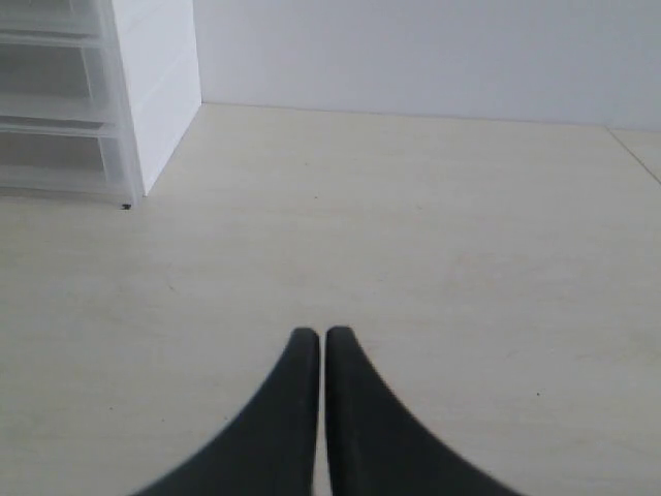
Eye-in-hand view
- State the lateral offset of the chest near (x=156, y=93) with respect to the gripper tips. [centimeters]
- Left 16.2 cm
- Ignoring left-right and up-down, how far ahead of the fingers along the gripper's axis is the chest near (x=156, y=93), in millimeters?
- 411 mm
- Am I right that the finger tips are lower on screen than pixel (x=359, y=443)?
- No
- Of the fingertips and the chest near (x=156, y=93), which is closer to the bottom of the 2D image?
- The fingertips
